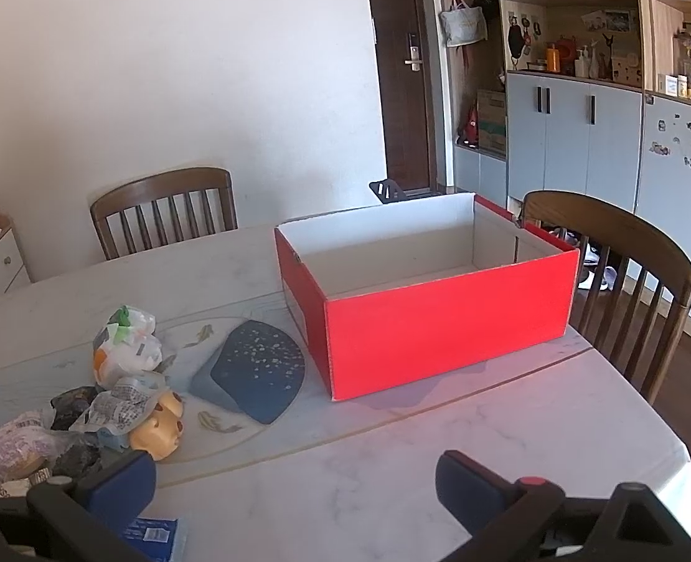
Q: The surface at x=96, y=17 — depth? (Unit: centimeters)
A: About 104.6 centimeters
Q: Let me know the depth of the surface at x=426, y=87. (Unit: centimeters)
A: About 288.3 centimeters
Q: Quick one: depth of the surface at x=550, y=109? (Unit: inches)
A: About 83.9 inches
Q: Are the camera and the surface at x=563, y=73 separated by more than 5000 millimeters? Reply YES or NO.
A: NO
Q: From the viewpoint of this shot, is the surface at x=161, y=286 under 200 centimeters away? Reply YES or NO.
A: YES
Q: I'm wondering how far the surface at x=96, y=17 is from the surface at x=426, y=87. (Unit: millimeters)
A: About 2277 millimeters
